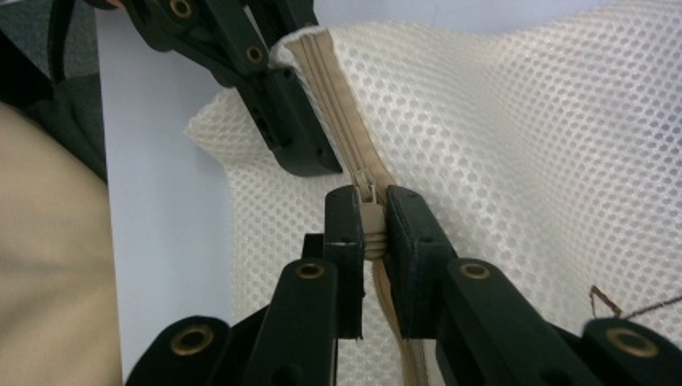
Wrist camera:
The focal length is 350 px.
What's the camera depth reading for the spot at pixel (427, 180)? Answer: 0.123 m
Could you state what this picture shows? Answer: The picture shows two dark robotic grippers handling a white mesh fabric item with a beige zipper on a pale surface.
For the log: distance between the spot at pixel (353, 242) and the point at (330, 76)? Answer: 0.071 m
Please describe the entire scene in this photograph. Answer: A dark gripper holds the beige pull of a zipper on a white mesh fabric item, while a second dark gripper is positioned at the upper end of the zipper. The fabric rests on a plain, pale surface. Tan material is visible at the left edge, and a thin brown strand lies at the lower right.
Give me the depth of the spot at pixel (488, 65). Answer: 0.163 m
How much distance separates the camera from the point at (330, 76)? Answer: 0.123 m
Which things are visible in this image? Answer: Two dark grippers, white mesh fabric, a beige zipper, a pale surface, tan material and a brown strand.
